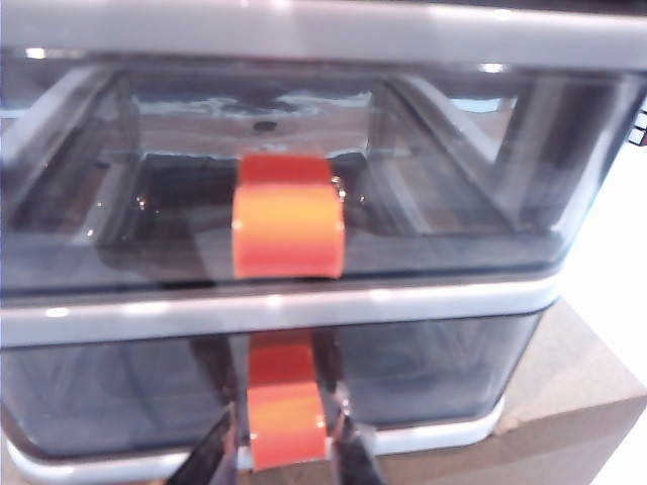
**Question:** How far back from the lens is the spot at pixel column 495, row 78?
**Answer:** 8.1 cm.

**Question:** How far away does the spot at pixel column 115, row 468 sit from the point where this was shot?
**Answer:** 11.5 cm.

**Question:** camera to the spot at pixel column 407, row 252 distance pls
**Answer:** 10.0 cm.

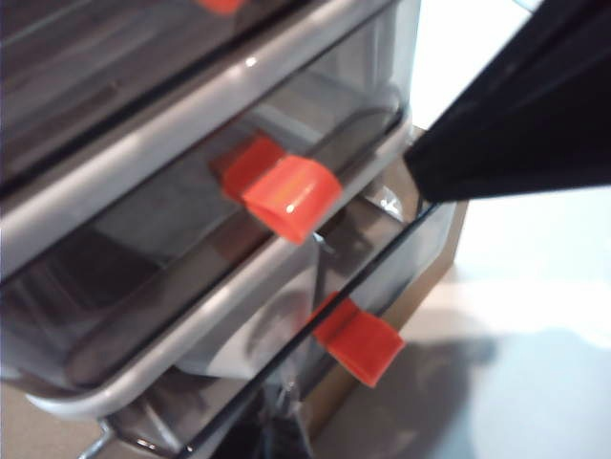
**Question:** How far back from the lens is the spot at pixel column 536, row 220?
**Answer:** 28.0 cm.

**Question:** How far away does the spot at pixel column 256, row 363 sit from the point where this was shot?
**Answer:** 13.0 cm.

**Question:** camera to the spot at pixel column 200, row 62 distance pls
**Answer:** 7.2 cm.

